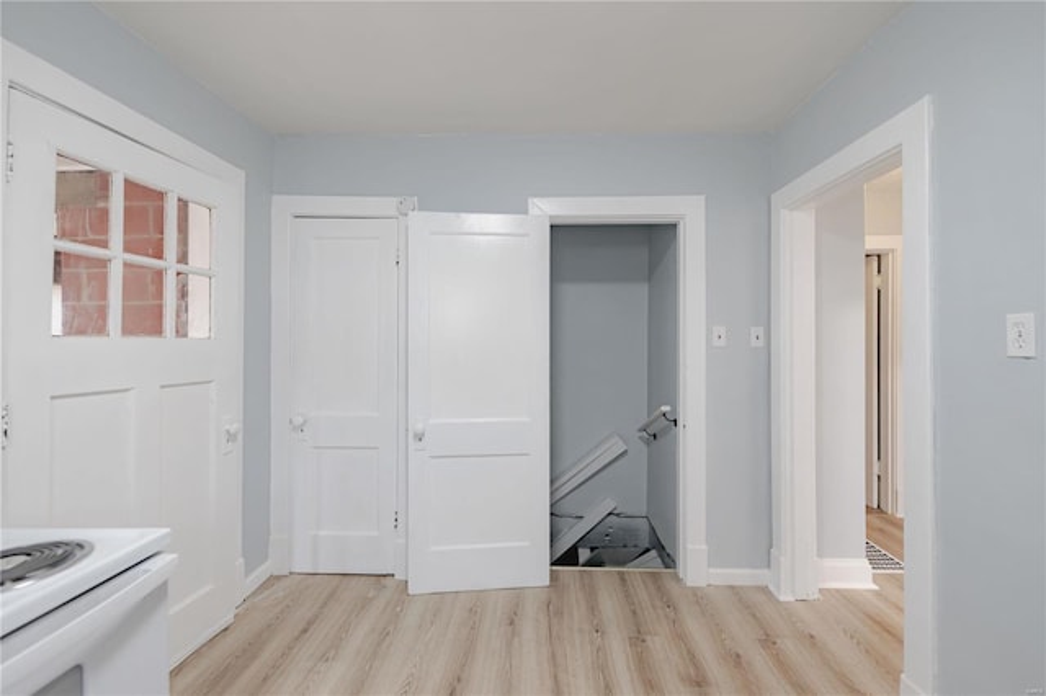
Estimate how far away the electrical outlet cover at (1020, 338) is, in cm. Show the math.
Edge pixels: (1020, 312), (1021, 358)
Actual size ≈ 12.0 cm
Size in pixels = sqrt((1021 - 1020)^2 + (358 - 312)^2) = 46 px
Focal length ≈ 560 px
Depth = focal length * actual size / size in pixels = 560 * 12.0 / 46 = 146.1 cm
